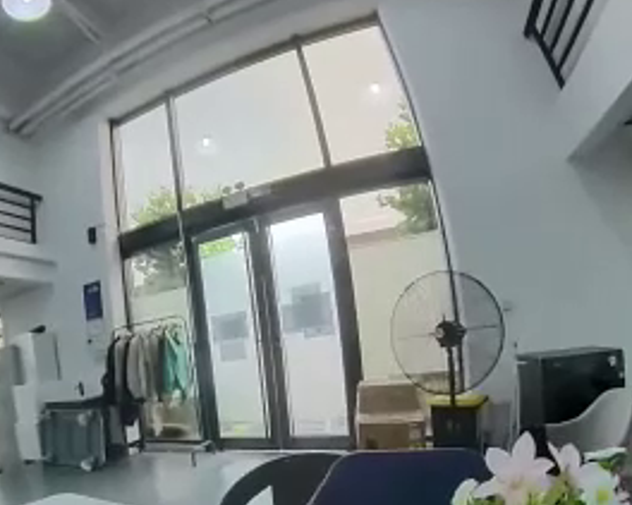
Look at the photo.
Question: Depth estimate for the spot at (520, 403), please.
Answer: 227.9 cm.

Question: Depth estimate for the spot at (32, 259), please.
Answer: 363.9 cm.

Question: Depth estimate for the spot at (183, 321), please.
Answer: 363.8 cm.

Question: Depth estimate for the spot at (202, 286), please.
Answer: 379.6 cm.

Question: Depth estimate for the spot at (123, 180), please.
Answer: 431.6 cm.

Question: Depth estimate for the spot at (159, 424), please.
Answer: 358.4 cm.

